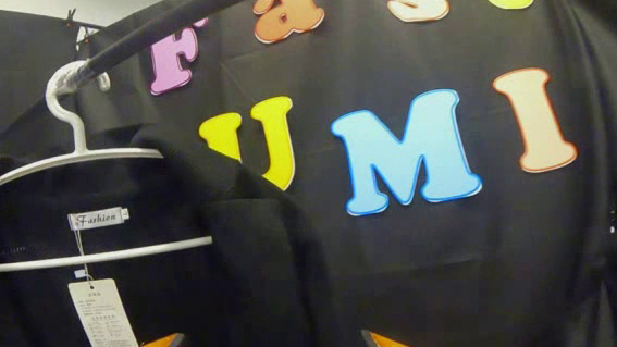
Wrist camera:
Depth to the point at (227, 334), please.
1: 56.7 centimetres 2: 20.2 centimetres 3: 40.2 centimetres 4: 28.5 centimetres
4

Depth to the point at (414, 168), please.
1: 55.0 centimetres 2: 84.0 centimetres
2

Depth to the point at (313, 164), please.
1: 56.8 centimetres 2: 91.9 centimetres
2

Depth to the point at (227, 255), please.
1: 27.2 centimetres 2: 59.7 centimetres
1

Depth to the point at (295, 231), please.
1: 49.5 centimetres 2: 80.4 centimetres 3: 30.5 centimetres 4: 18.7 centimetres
3

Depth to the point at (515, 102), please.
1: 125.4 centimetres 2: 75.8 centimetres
2

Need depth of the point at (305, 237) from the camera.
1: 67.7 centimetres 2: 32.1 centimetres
2

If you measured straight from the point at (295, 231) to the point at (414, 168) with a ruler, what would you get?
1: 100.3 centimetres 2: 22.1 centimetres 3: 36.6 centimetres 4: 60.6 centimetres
4

